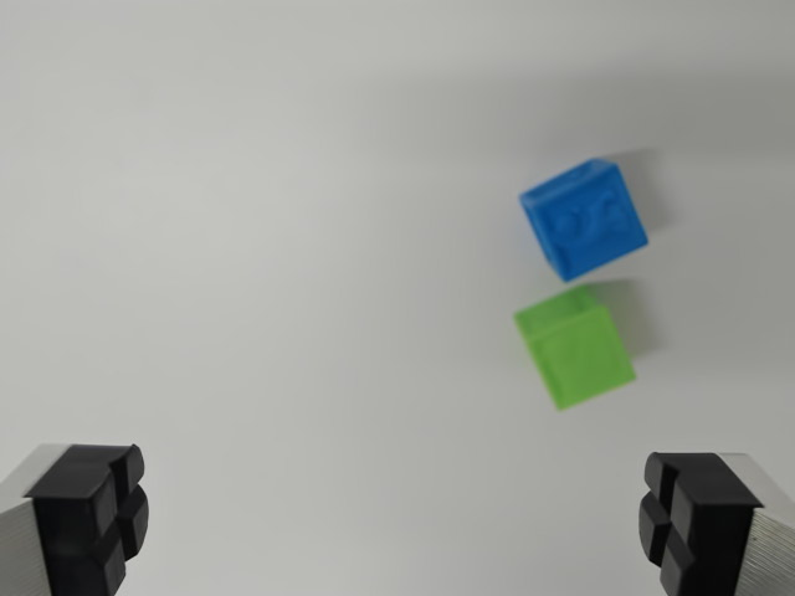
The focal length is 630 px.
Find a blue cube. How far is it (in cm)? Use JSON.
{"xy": [580, 211], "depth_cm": 37.8}
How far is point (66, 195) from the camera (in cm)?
43.4
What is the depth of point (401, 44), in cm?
40.2
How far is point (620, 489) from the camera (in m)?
0.474
